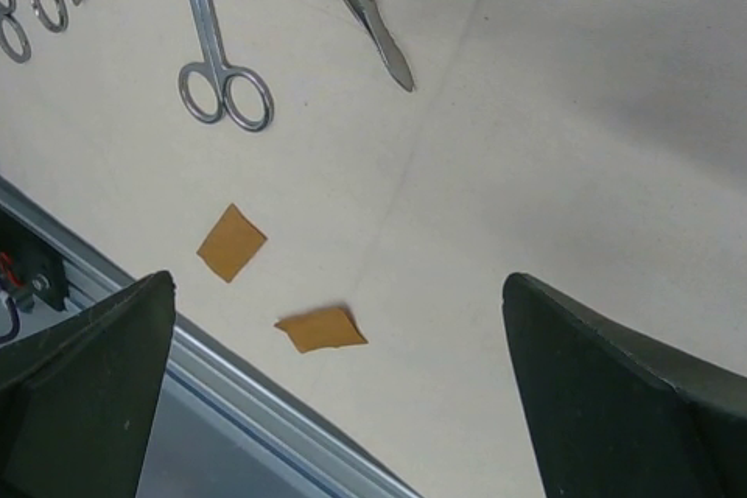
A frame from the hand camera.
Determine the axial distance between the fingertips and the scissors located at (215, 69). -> 13 cm
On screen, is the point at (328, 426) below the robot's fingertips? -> yes
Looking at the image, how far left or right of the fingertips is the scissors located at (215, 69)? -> left: 5 cm
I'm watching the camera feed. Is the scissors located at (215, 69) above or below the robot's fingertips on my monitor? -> above
